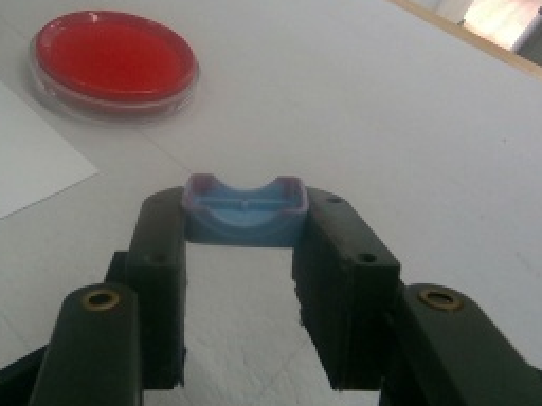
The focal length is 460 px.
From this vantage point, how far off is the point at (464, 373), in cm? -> roughly 5.3 centimetres
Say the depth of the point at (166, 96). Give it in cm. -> roughly 20.0 centimetres
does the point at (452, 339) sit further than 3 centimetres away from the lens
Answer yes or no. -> yes
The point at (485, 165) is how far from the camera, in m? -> roughly 0.267 metres
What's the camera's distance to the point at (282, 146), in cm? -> roughly 22.3 centimetres
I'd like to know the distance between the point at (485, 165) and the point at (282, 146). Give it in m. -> roughly 0.117 metres
